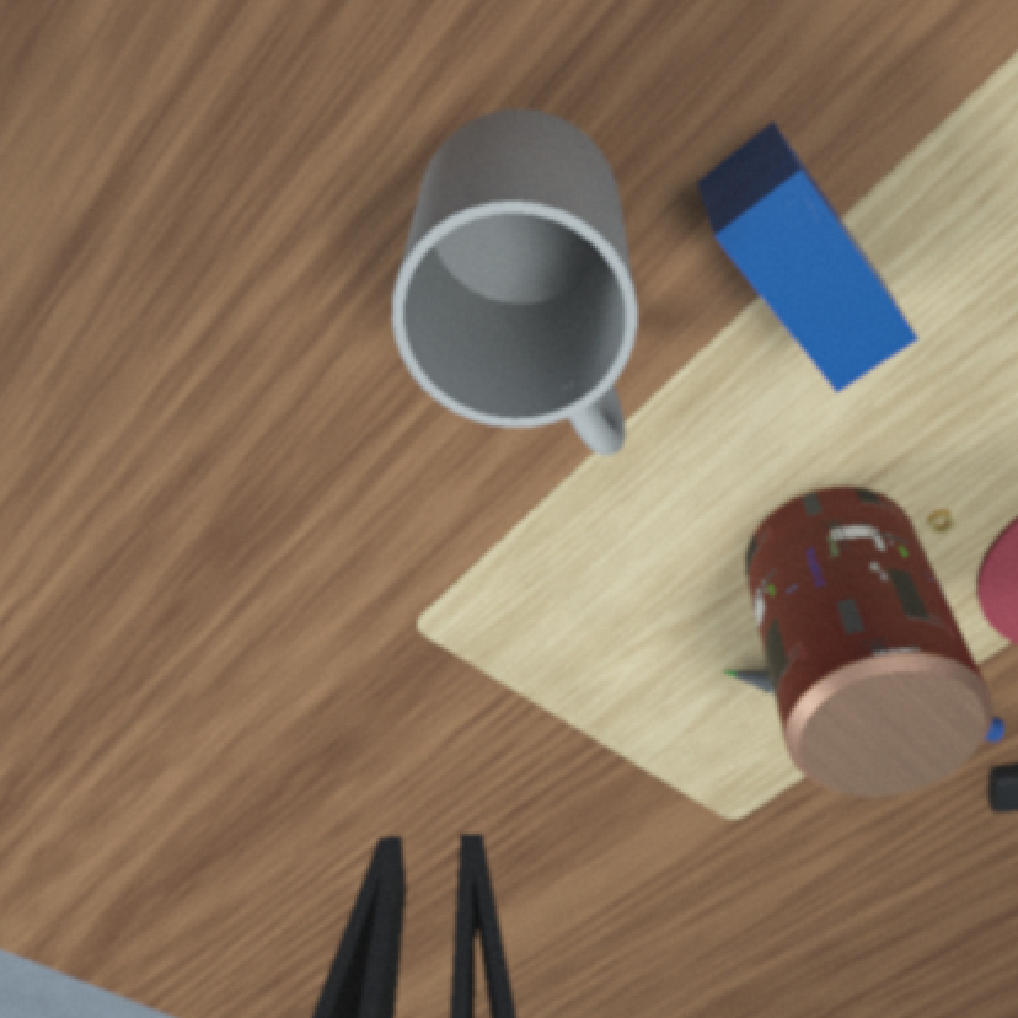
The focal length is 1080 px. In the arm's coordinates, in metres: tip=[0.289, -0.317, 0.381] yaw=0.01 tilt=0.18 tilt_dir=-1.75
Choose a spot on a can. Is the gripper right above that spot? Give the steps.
Can: at (861, 645)
Spot straight below the gripper: (505, 93)
Offset right in the picture ≈ 0.122 m
Offset up in the picture ≈ -0.156 m
Picture right, in the arm's axes = (cos(yaw), sin(yaw)) = (cos(0.01), sin(0.01)) = (1.000, 0.010)
Picture up, in the arm's axes = (-sin(yaw), cos(yaw)) = (-0.010, 1.000)
Move = offset right × picture right + offset up × picture up = 0.122 × (1.000, 0.010) + (-0.156) × (-0.010, 1.000) = (0.124, -0.155) m
Goal = tip + move = (0.289, -0.317) + (0.124, -0.155) = (0.413, -0.472) m
Length of the move = √(0.124² + (-0.155)²) = 0.198 m
Lined up (within 0.02 m)? 0.198 ≥ 0.02, so no
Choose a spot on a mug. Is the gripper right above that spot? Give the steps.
Mug: at (520, 279)
Spot straight below the gripper: (505, 93)
Offset right in the picture ≈ 0.003 m
Offset up in the picture ≈ -0.063 m
Picture right, in the arm's axes = (cos(yaw), sin(yaw)) = (cos(0.01), sin(0.01)) = (1.000, 0.010)
Picture up, in the arm's axes = (-sin(yaw), cos(yaw)) = (-0.010, 1.000)
Move = offset right × picture right + offset up × picture up = 0.003 × (1.000, 0.010) + (-0.063) × (-0.010, 1.000) = (0.004, -0.063) m
Goal = tip + move = (0.289, -0.317) + (0.004, -0.063) = (0.293, -0.380) m
Length of the move = √(0.004² + (-0.063)²) = 0.063 m
Lined up (within 0.02 m)? 0.063 ≥ 0.02, so no
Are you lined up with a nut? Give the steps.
Nut: at (945, 524)
Spot straight below the gripper: (505, 93)
Offset right in the picture ≈ 0.184 m
Offset up in the picture ≈ -0.175 m
Picture right, in the arm's axes = (cos(yaw), sin(yaw)) = (cos(0.01), sin(0.01)) = (1.000, 0.010)
Picture up, in the arm's axes = (-sin(yaw), cos(yaw)) = (-0.010, 1.000)
Move = offset right × picture right + offset up × picture up = 0.184 × (1.000, 0.010) + (-0.175) × (-0.010, 1.000) = (0.186, -0.173) m
Goal = tip + move = (0.289, -0.317) + (0.186, -0.173) = (0.475, -0.490) m
Length of the move = √(0.186² + (-0.173)²) = 0.254 m
Lined up (within 0.02 m)? 0.254 ≥ 0.02, so no
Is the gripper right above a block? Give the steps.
Block: at (802, 259)
Spot straight below the gripper: (505, 93)
Offset right in the picture ≈ 0.094 m
Offset up in the picture ≈ -0.037 m
Picture right, in the arm's axes = (cos(yaw), sin(yaw)) = (cos(0.01), sin(0.01)) = (1.000, 0.010)
Picture up, in the arm's axes = (-sin(yaw), cos(yaw)) = (-0.010, 1.000)
Move = offset right × picture right + offset up × picture up = 0.094 × (1.000, 0.010) + (-0.037) × (-0.010, 1.000) = (0.094, -0.036) m
Goal = tip + move = (0.289, -0.317) + (0.094, -0.036) = (0.383, -0.353) m
Length of the move = √(0.094² + (-0.036)²) = 0.101 m
Lined up (within 0.02 m)? 0.101 ≥ 0.02, so no
